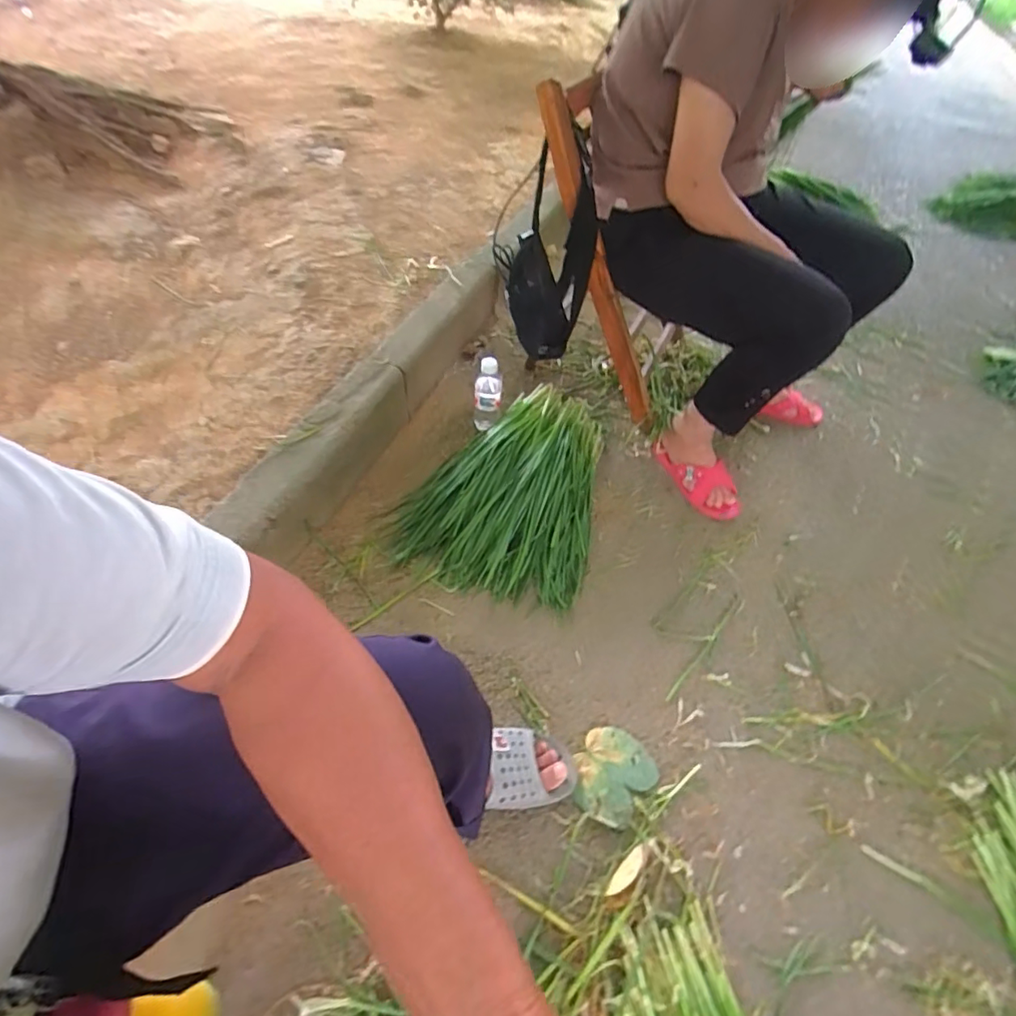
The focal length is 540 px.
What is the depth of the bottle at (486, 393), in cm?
114.5
